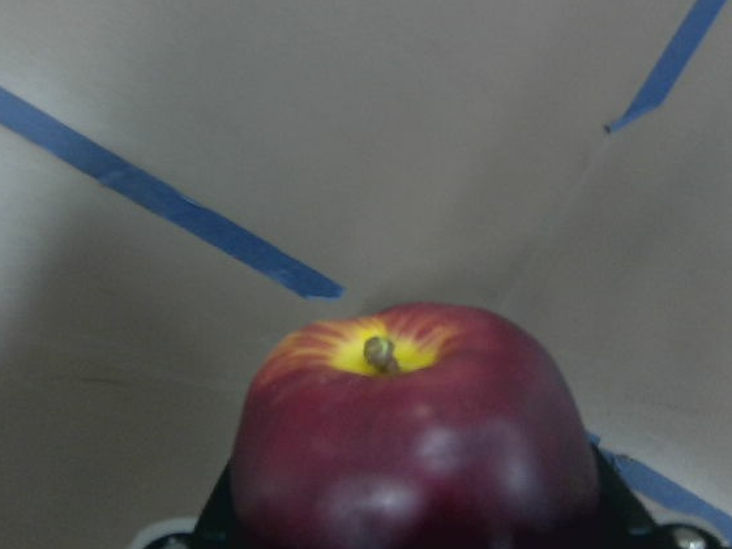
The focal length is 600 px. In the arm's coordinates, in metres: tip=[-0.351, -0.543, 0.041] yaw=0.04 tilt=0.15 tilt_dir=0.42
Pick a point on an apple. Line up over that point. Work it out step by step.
Apple: pixel (411, 429)
Where the gripper would land: (411, 465)
Error right in the image ≈ -0.005 m
Error up in the image ≈ 0.018 m
Image right, in the arm's axes = (cos(yaw), sin(yaw)) = (cos(0.04), sin(0.04)) = (0.999, 0.040)
Image up, in the arm's axes = (-sin(yaw), cos(yaw)) = (-0.040, 0.999)
Move = error right * image right + error up * image up = -0.005 * (0.999, 0.040) + 0.018 * (-0.040, 0.999) = (-0.006, 0.018) m
Goal = tip + move = (-0.351, -0.543) + (-0.006, 0.018) = (-0.357, -0.525) m
Length of the move = sqrt((-0.006)^2 + 0.018^2) = 0.019 m
Lined up already (within 0.02 m)? 0.019 < 0.02, so yes
